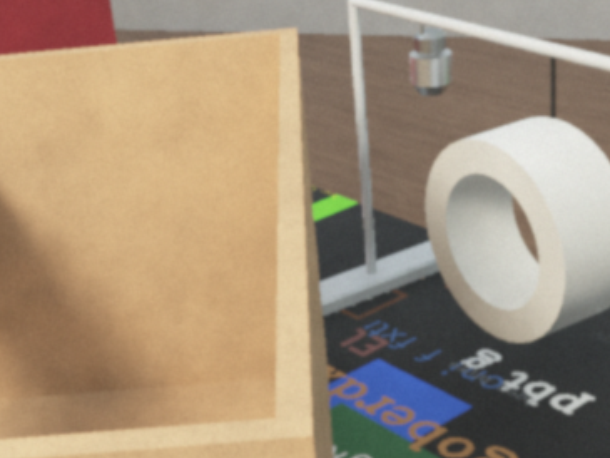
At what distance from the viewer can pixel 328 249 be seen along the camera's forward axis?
905 mm

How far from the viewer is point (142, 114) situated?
2.168 feet

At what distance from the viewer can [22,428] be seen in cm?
70.2

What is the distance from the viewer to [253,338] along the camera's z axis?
2.363 feet

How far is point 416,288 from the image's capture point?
0.83 meters

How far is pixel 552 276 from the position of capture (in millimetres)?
592

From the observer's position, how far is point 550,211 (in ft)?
1.90

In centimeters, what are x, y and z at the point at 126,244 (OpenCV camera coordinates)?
(-10.6, 0.9, 69.3)

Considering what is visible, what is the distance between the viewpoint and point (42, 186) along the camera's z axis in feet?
2.22

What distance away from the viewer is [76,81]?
65.2 cm
